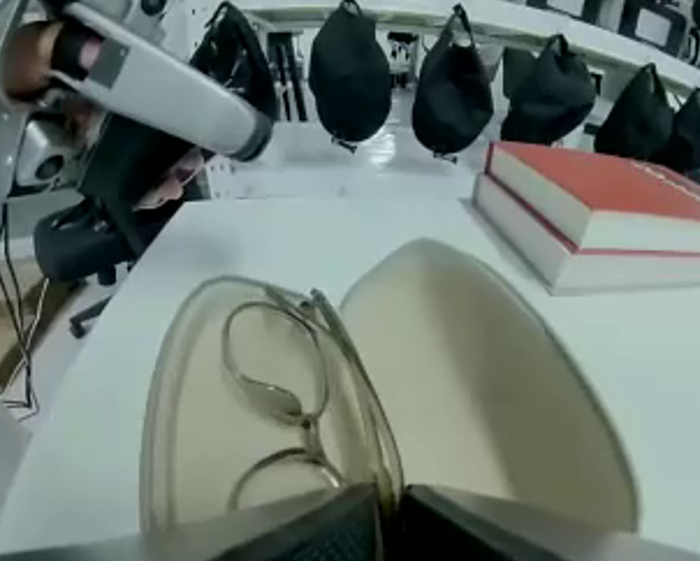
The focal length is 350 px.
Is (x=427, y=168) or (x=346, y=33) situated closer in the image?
(x=346, y=33)

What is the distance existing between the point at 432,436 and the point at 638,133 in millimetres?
815

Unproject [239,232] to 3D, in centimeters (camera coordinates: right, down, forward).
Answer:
(-9.7, -4.2, 30.7)

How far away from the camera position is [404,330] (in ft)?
0.568

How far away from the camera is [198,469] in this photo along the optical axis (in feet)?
0.457

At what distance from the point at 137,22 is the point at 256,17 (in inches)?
20.73

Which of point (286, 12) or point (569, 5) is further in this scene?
point (569, 5)

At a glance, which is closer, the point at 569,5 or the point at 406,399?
the point at 406,399

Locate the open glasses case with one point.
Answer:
(499, 376)

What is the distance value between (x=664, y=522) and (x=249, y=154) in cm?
25.2

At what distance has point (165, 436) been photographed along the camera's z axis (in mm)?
148

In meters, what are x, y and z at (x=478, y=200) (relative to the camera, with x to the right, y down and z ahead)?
(0.134, -0.086, 0.351)

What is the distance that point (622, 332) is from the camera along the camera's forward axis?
7.70 inches

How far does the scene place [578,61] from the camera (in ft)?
1.719

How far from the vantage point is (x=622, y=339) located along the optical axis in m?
0.190

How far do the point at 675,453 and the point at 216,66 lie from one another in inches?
29.15

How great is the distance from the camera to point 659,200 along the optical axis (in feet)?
0.699

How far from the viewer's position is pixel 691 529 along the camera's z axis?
9.0 cm
